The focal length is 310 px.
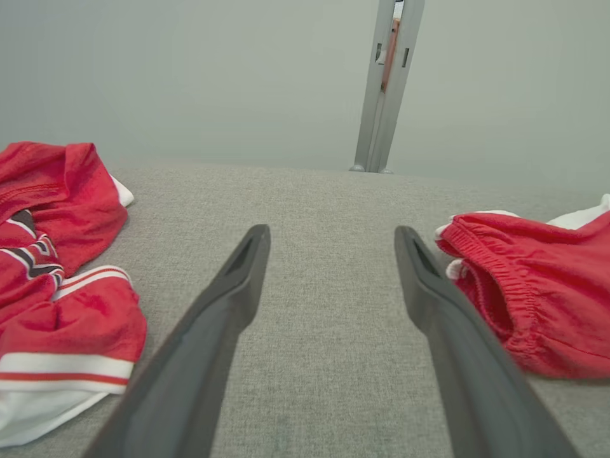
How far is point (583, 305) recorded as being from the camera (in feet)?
0.61

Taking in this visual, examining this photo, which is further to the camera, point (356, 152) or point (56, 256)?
point (356, 152)

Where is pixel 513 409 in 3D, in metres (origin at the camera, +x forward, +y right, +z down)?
(0.052, 0.036, 0.032)

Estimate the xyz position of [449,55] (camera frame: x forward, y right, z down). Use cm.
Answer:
(59.0, 28.9, -34.8)

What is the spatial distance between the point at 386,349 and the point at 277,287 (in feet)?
0.28

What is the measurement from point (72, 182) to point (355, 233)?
0.26 m

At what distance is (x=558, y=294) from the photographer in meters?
0.19

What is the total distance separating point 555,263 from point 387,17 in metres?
0.56

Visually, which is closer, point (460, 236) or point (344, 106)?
point (460, 236)

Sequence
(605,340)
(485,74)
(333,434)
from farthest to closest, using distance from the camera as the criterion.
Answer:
(485,74) > (605,340) > (333,434)

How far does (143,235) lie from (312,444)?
8.30 inches

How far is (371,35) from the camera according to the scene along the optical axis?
0.58 meters

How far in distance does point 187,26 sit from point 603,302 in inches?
27.69

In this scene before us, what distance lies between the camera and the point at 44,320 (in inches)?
6.77

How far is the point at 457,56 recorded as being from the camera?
591mm

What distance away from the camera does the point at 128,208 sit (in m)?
0.31

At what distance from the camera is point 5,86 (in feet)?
2.03

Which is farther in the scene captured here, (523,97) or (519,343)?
(523,97)

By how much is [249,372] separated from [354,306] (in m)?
0.08

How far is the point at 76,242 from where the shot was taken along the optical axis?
24.3 centimetres

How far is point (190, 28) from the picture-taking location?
570 millimetres

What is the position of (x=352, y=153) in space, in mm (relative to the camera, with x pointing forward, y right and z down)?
(725, 113, -178)

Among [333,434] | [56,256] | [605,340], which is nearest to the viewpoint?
[333,434]
